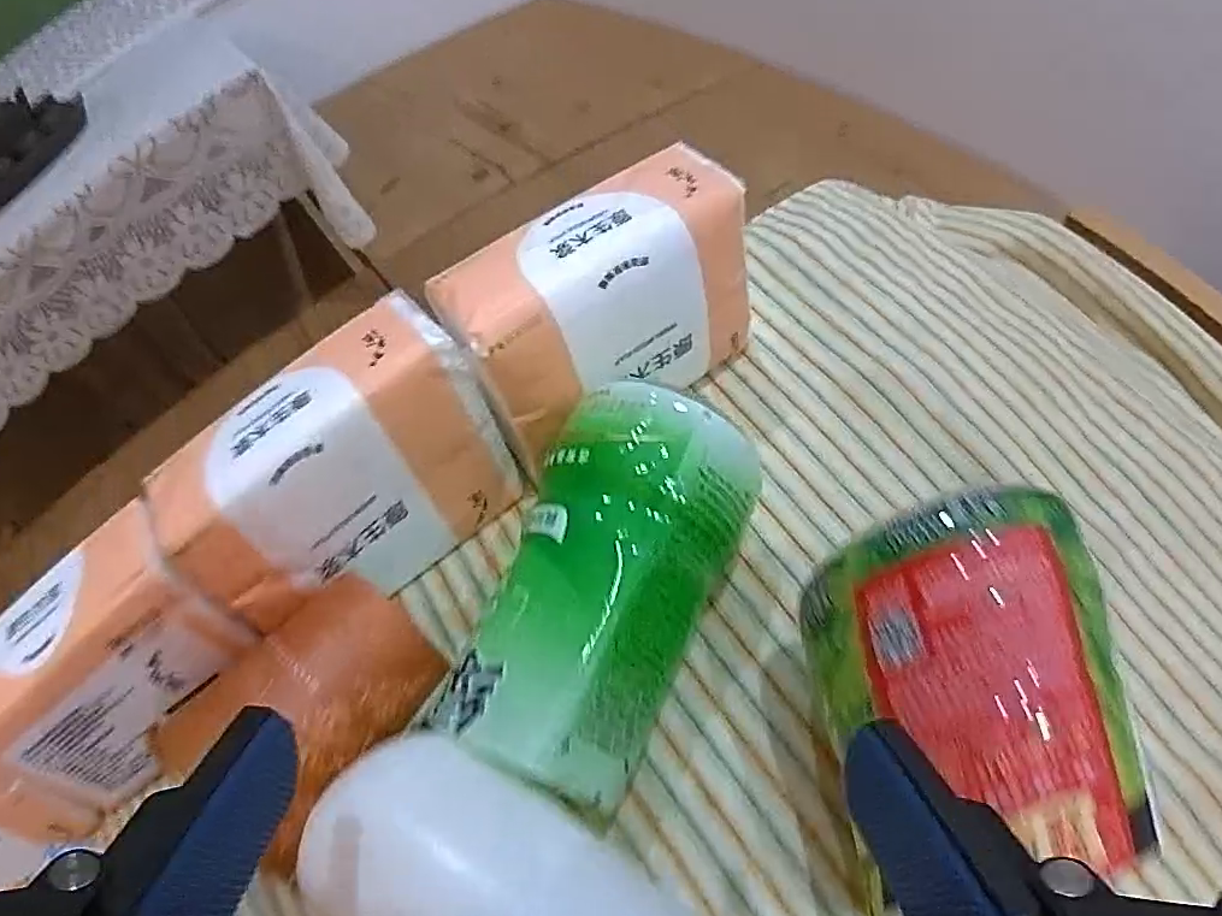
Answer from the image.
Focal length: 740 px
Could a parallel gripper set to 90 mm close around the green bottle at (630, 536)? Yes
How far from the camera would you say the striped cloth at (925, 350) is? Use mm. 276 mm
Length of the green bottle at (630, 536) (longest side)? Use mm. 114 mm
